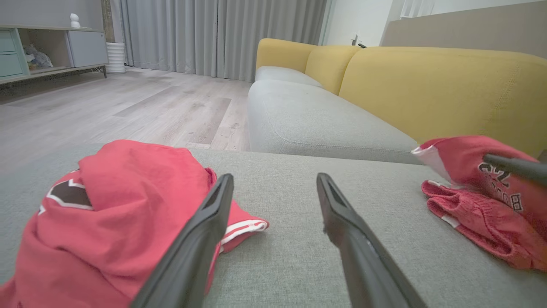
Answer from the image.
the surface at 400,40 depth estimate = 1.42 m
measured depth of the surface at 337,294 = 0.17 m
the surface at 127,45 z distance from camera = 3.04 m
